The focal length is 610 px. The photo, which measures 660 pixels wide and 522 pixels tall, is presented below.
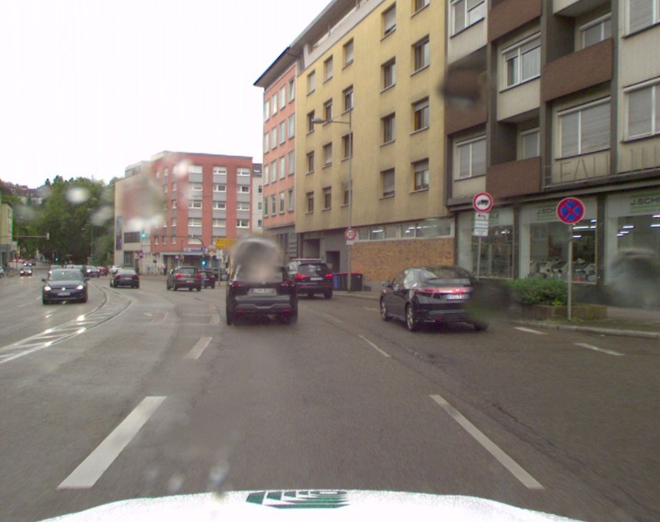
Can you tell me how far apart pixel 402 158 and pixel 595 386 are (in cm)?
2342

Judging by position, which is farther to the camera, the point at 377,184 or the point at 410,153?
the point at 377,184

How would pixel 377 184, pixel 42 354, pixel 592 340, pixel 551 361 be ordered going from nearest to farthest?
pixel 551 361
pixel 42 354
pixel 592 340
pixel 377 184

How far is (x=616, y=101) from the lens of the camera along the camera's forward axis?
17973 millimetres

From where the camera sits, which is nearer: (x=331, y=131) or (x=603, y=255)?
(x=603, y=255)

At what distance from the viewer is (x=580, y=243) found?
1259 inches

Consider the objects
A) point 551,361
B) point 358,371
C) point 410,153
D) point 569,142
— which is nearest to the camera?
point 358,371

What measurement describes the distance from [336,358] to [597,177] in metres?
12.2

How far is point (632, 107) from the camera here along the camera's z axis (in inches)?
695

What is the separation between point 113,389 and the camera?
24.4ft

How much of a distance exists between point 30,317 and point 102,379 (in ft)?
38.3

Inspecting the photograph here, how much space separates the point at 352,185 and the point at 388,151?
4.67 meters

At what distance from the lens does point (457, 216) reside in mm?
26382

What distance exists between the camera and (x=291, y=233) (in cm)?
4777

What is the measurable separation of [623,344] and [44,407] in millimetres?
9545

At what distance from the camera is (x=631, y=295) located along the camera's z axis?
18.2m

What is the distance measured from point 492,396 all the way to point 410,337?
18.1 feet

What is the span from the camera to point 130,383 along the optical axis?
788 centimetres

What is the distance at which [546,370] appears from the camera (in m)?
8.57

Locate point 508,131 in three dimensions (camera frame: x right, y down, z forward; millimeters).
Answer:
(6615, -4821, 23663)

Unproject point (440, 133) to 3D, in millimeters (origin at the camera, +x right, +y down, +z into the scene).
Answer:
(4661, -5455, 26942)

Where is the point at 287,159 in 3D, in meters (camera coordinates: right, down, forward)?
(-3.50, -7.92, 48.50)

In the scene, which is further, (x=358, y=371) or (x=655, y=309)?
(x=655, y=309)
